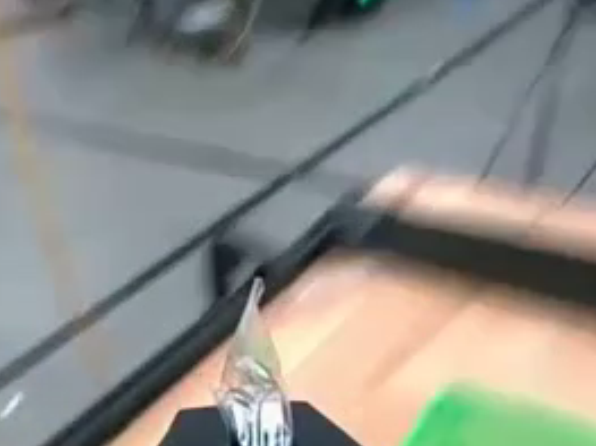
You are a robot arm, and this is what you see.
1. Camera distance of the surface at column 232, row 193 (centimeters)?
The surface at column 232, row 193 sits about 276.9 centimeters away.
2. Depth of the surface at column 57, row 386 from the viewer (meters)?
Roughly 1.805 meters from the viewpoint.
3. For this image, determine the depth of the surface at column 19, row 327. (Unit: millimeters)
2042 millimeters from the camera.
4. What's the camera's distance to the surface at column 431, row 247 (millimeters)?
The depth is 640 millimeters.
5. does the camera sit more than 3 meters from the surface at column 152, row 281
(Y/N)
N
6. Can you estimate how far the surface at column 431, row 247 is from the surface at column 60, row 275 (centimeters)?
Just about 188.3 centimeters.
